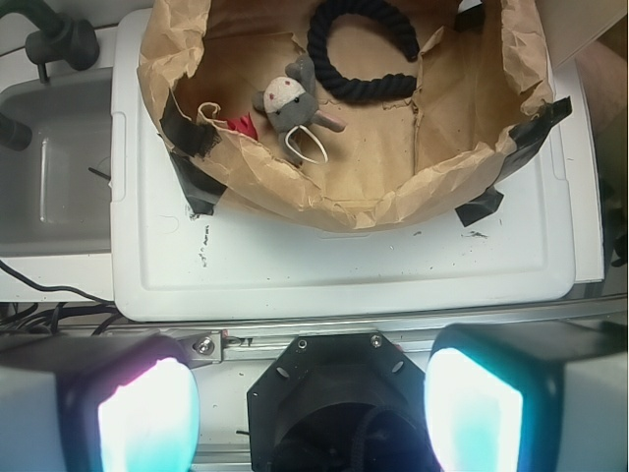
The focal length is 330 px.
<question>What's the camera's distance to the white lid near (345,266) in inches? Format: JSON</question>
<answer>{"estimate_in": 11.0}</answer>
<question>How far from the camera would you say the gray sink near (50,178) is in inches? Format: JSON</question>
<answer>{"estimate_in": 12.3}</answer>
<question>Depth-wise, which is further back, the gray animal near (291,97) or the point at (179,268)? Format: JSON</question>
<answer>{"estimate": "point at (179,268)"}</answer>
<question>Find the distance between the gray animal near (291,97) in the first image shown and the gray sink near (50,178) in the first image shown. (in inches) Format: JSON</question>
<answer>{"estimate_in": 10.3}</answer>
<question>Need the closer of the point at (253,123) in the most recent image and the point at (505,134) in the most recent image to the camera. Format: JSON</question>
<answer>{"estimate": "point at (505,134) in the most recent image"}</answer>
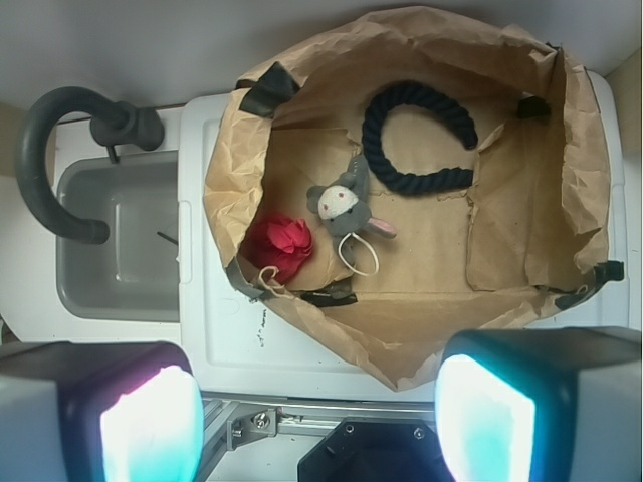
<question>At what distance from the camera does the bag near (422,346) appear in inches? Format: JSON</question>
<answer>{"estimate_in": 7.3}</answer>
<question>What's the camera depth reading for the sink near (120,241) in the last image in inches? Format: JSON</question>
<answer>{"estimate_in": 14.4}</answer>
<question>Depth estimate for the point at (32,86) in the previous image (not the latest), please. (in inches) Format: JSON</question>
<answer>{"estimate_in": 12.1}</answer>
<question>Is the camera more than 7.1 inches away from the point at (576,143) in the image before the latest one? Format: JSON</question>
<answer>{"estimate": true}</answer>
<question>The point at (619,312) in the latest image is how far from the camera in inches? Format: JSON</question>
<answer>{"estimate_in": 10.4}</answer>
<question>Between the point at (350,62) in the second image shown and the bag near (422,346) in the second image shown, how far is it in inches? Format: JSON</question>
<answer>{"estimate_in": 8.1}</answer>
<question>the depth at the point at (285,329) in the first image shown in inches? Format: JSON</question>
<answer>{"estimate_in": 10.9}</answer>
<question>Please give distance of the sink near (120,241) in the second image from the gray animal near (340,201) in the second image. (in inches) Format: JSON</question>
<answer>{"estimate_in": 10.4}</answer>
